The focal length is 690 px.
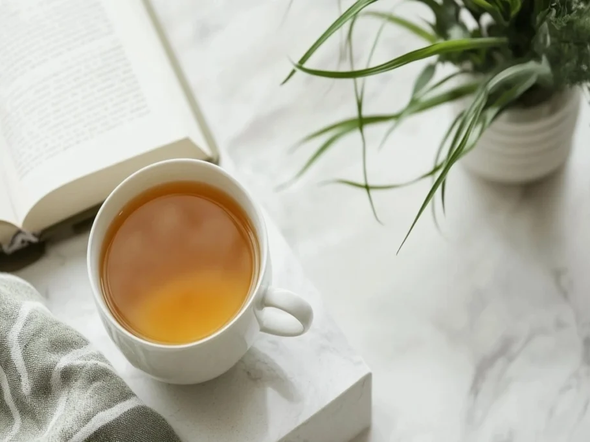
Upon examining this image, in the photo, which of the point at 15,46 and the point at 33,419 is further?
the point at 15,46

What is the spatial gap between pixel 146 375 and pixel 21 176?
0.67ft

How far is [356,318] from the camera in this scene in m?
0.64

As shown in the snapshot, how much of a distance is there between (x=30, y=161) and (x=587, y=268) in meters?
0.50

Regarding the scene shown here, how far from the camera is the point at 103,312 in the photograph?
1.39 ft

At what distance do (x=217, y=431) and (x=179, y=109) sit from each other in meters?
0.28

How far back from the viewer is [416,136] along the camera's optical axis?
0.72 meters

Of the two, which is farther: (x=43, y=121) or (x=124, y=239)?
(x=43, y=121)

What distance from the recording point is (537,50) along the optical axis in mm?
534

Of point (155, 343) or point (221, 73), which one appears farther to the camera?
point (221, 73)

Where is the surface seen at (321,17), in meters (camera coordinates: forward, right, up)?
(0.78, 0.03, 0.23)

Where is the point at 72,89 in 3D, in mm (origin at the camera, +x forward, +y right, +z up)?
(613, -198, 117)

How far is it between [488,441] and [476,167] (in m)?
0.25

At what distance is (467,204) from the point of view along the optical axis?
26.8 inches

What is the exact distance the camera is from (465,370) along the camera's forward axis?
0.61 meters

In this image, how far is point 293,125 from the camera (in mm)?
732

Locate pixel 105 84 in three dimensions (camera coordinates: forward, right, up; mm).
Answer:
(616, -170, 122)

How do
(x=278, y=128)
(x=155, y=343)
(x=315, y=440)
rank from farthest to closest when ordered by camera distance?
(x=278, y=128) → (x=315, y=440) → (x=155, y=343)

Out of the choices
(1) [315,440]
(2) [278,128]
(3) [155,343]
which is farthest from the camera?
(2) [278,128]

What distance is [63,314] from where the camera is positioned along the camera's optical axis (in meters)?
0.55

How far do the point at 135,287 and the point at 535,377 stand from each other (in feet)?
1.17

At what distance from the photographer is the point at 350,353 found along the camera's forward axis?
0.52 metres

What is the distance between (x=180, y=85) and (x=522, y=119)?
0.30 m
